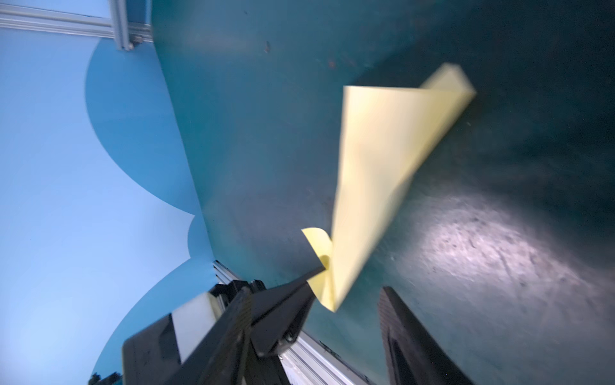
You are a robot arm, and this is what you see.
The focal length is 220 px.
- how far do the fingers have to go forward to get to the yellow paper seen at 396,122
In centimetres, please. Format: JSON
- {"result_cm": 7.3}
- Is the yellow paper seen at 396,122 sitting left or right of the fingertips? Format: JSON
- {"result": "right"}
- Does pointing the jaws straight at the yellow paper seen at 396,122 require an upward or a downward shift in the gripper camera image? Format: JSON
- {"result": "up"}
